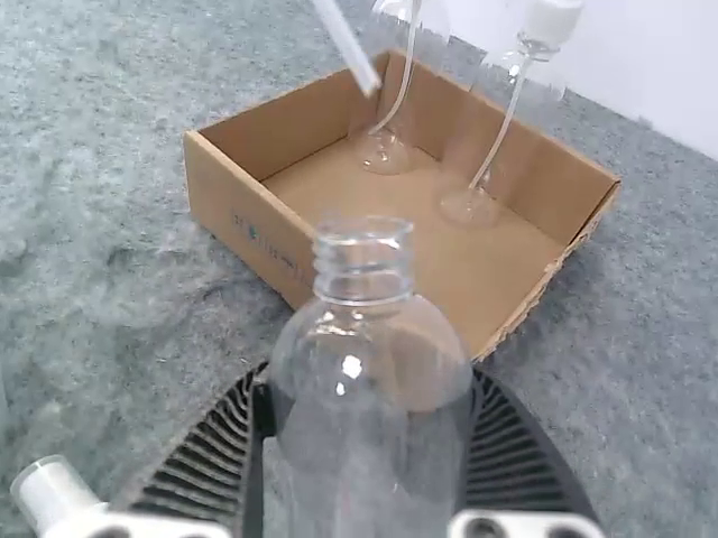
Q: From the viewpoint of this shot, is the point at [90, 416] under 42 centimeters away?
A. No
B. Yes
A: B
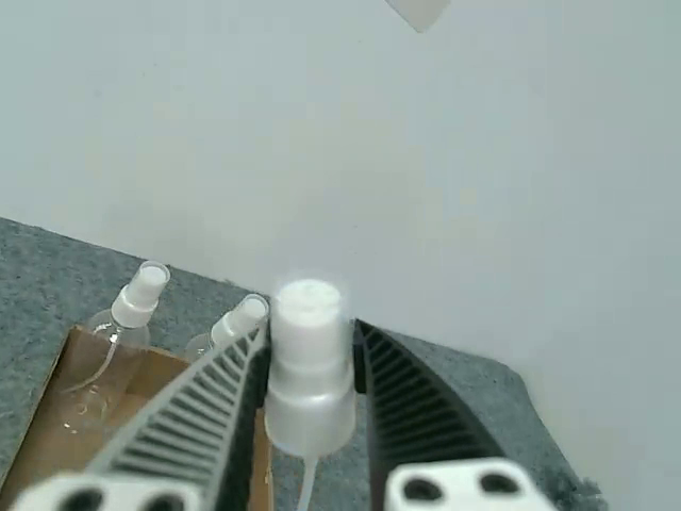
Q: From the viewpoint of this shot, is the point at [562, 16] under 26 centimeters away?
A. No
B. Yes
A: A
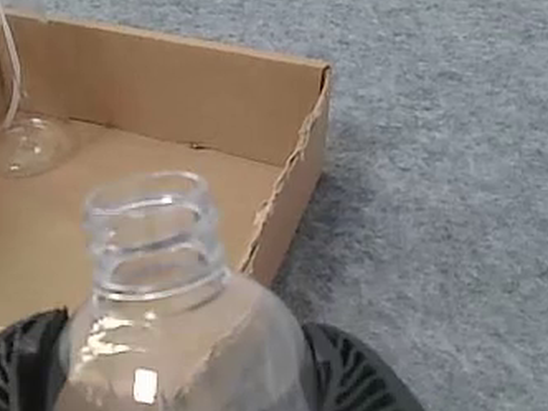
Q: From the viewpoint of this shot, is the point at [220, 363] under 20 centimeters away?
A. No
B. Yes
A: B
